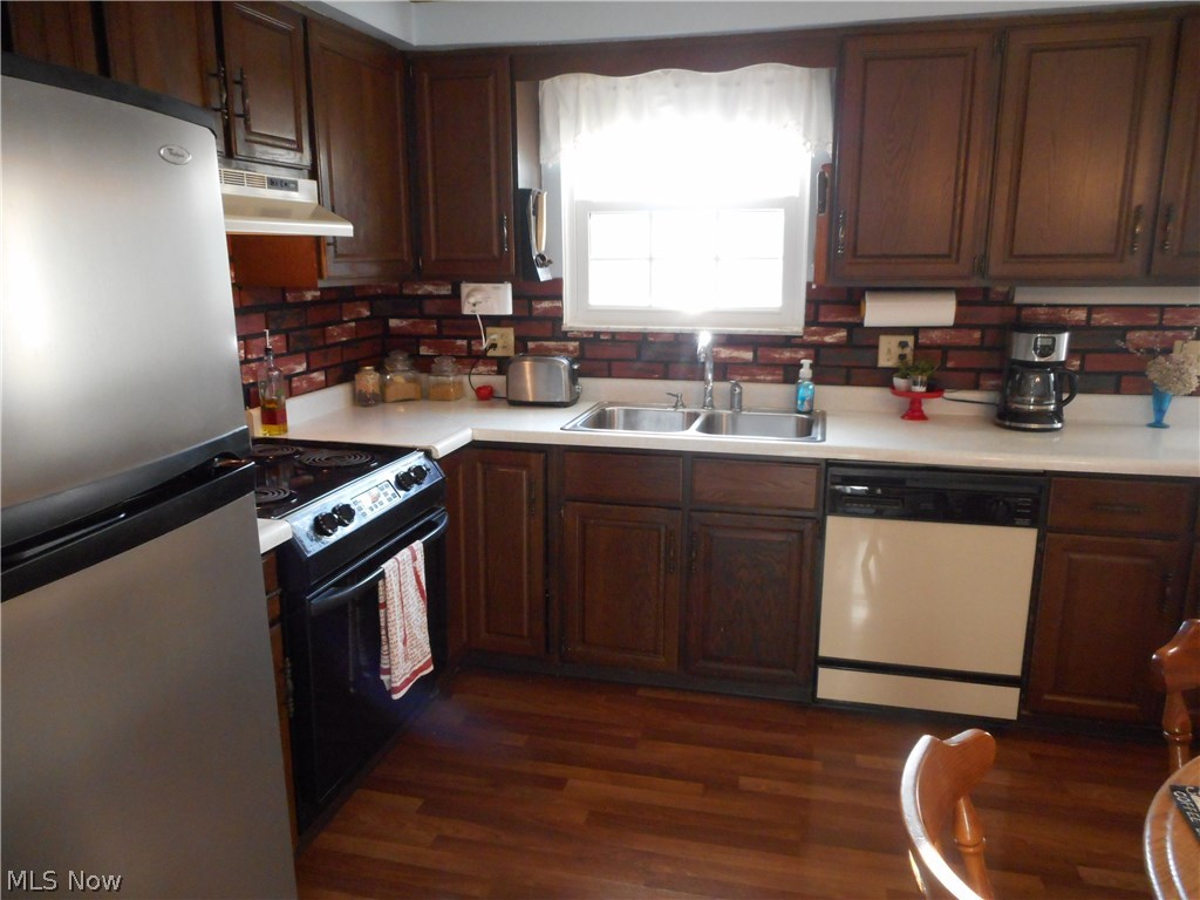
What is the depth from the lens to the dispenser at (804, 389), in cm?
313.8
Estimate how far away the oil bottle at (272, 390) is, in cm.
275.7
